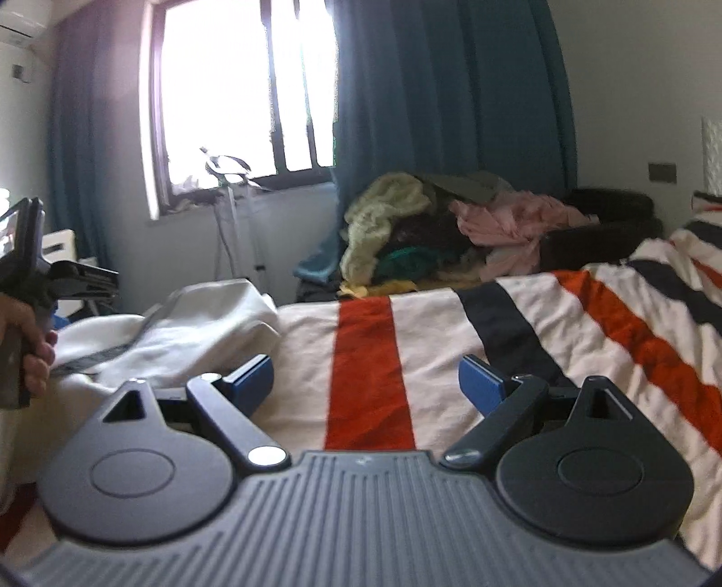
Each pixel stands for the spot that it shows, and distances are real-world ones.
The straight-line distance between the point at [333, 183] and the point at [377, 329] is 1.24 m.
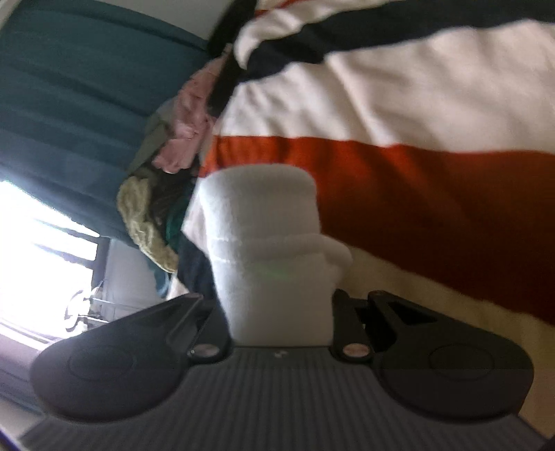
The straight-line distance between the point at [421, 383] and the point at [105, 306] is 1.74 m.
